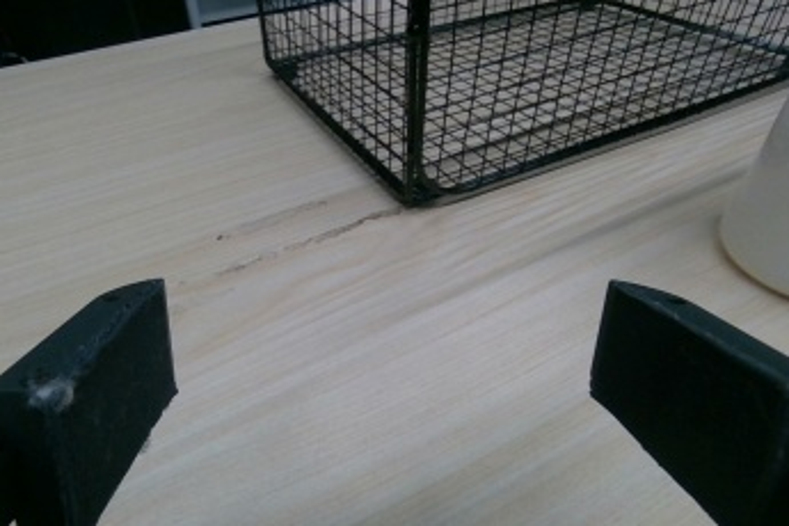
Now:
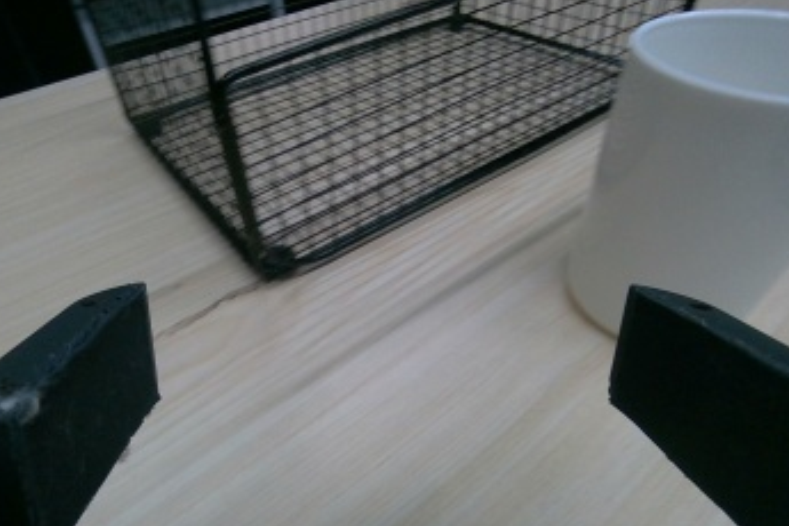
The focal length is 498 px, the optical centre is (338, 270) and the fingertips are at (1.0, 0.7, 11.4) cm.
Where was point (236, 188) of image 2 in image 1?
[410, 112]
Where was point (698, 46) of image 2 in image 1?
out of view
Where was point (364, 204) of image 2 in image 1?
[504, 151]
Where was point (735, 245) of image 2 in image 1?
out of view
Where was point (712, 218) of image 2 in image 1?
out of view
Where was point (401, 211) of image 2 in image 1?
[541, 160]
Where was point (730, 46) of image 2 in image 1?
out of view
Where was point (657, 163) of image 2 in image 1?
out of view
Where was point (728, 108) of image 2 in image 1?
out of view
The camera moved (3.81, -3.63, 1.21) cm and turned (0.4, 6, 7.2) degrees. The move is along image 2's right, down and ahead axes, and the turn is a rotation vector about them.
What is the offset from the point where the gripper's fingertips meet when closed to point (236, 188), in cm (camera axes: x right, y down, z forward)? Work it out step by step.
In image 1: (410, 112)
Lens distortion: small
With the camera's turn undone = (410, 112) rotated by (-0.4, -6, -7.2) degrees = (338, 113)
Shift in x = 338 - 236 = 102 px
Pixels from centre = 338 - 338 = 0 px
Depth = (focal length * move right - pixels from centre * move ahead) / shift = (498 * 3.81 - 0 * 1.21) / 102 = (1897.38 - 0) / 102 = 1897.38 / 102 = 18.6 cm
Right of the camera = (x - centre x) * depth / focal length = (236 - 338) * 18.6 / 498 = -3.8 cm
Down from the camera = (y - centre y) * depth / focal length = (188 - 270) * 18.6 / 498 = -3.1 cm
From the fingertips = (right, down, depth) - fingertips = (-3.8, -3.1, 18.6) - (1.0, 0.7, 11.4) = (-4.8, -3.8, 7.2) cm
Between the fingers? no
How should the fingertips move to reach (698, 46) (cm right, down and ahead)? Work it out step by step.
In image 1: out of view, so can't triangulate
Depth by eye ~ 17.1 cm
Right of the camera ~ 12.5 cm
Down from the camera ~ -7.8 cm
From the fingertips = (right, down, depth) - fingertips = (12.5, -7.8, 17.1) - (1.0, 0.7, 11.4) = (11.5, -8.5, 5.7) cm
Between the fingers? no
